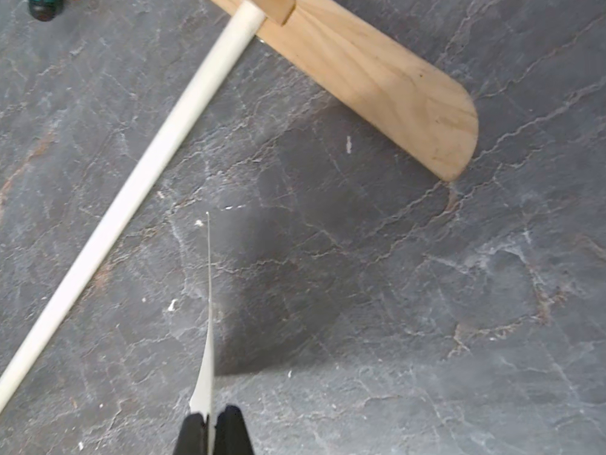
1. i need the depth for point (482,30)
7.3 inches
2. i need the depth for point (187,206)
8.7 inches
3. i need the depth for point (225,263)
8.4 inches
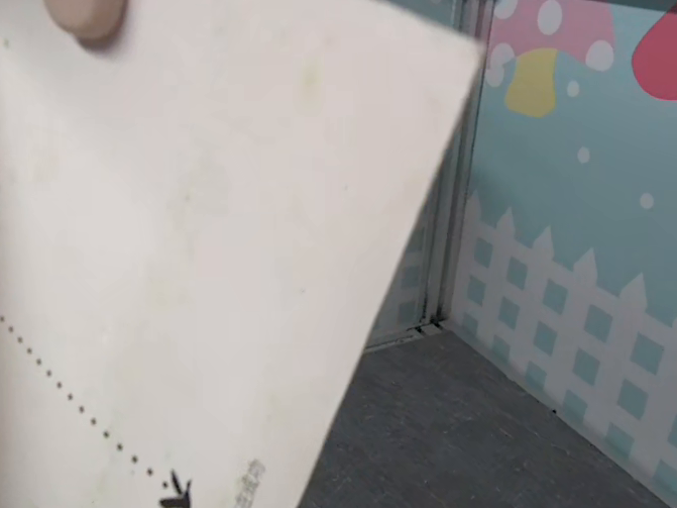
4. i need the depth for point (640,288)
26.7 inches
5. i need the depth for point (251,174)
3.5 inches
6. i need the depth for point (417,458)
25.7 inches
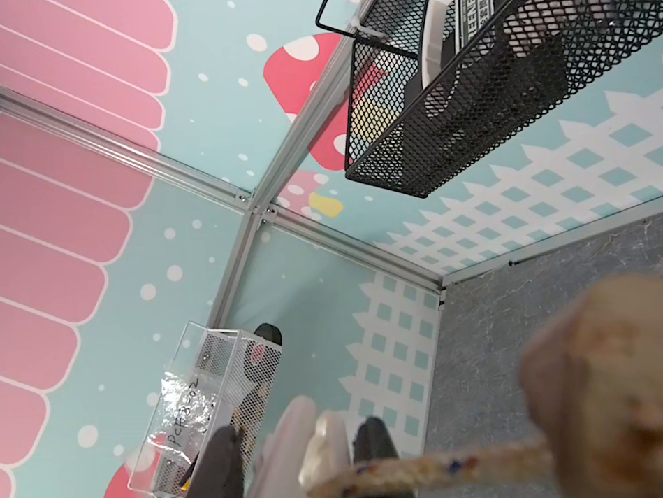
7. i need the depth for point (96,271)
32.2 inches
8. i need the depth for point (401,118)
14.7 inches
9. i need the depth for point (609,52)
10.6 inches
